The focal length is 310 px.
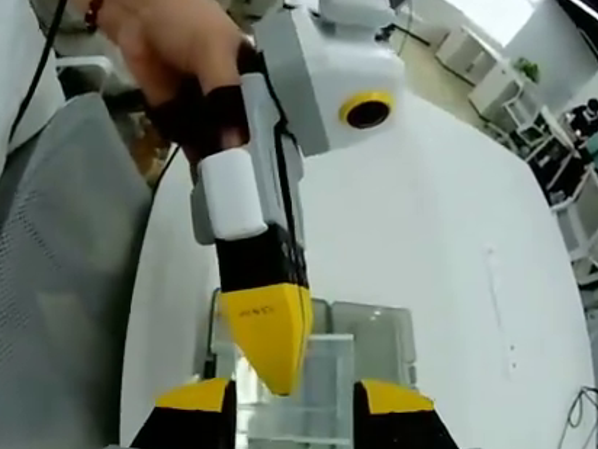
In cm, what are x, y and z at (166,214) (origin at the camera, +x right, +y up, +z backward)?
(-15.4, 1.3, -33.3)

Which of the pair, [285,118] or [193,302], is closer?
[285,118]

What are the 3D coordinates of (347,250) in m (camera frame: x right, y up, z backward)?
(0.064, -0.034, -0.401)

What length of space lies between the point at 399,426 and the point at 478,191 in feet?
2.34

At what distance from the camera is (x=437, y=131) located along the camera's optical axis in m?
0.71

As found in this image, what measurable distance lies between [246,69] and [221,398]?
0.13m

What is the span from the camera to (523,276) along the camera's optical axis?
0.55m

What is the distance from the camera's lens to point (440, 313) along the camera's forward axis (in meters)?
0.41

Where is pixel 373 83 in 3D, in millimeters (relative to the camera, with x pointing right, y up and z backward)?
(34, 65, -127)

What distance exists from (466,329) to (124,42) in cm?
52.8

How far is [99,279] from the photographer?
248mm

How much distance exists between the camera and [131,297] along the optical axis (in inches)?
11.64

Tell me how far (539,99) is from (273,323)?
382.0 centimetres

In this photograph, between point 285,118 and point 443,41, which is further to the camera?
point 443,41

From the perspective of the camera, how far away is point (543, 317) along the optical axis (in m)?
0.52

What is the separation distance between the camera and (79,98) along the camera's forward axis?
0.20 metres

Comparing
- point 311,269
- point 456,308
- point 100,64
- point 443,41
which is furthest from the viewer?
point 443,41

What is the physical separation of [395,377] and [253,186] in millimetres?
301

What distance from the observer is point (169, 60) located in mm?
130

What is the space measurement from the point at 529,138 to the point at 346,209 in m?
3.47

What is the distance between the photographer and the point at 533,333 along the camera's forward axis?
47.7 centimetres

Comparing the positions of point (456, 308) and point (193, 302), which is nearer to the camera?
point (193, 302)

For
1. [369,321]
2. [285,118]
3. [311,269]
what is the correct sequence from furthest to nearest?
[311,269]
[369,321]
[285,118]
